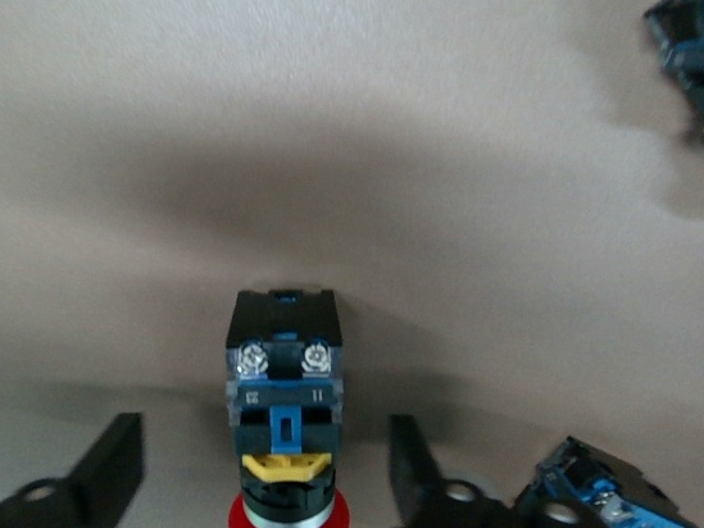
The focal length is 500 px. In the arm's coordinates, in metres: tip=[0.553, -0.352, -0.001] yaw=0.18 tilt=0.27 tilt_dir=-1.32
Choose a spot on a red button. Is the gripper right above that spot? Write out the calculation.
Red button: pixel (282, 424)
Spot straight below the gripper: (266, 431)
Offset right in the image ≈ 0.007 m
Offset up in the image ≈ 0.021 m
Image right, in the arm's axes = (cos(yaw), sin(yaw)) = (cos(0.18), sin(0.18)) = (0.984, 0.179)
Image up, in the arm's axes = (-sin(yaw), cos(yaw)) = (-0.179, 0.984)
Move = offset right × image right + offset up × image up = 0.007 × (0.984, 0.179) + 0.021 × (-0.179, 0.984) = (0.003, 0.022) m
New position = tip + move = (0.553, -0.352) + (0.003, 0.022) = (0.556, -0.330) m
Distance to move = √(0.003² + 0.022²) = 0.022 m
Lined up (within 0.02 m)? 0.022 ≥ 0.02, so no
